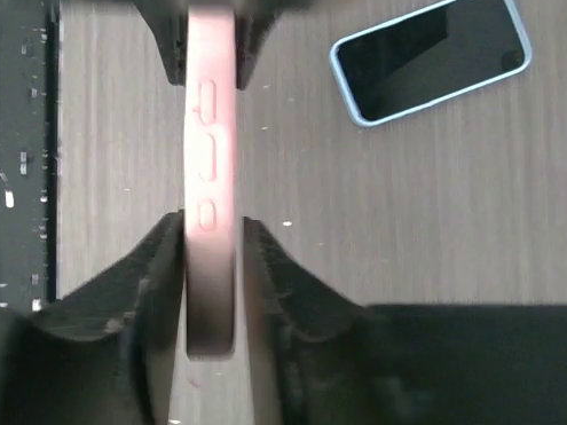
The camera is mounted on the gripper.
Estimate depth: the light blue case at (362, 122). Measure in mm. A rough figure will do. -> approximately 400 mm
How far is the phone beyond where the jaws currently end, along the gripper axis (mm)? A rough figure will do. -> approximately 249 mm
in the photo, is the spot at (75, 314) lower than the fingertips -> yes
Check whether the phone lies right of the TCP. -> yes
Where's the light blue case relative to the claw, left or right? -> right
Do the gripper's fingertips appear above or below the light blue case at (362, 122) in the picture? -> below
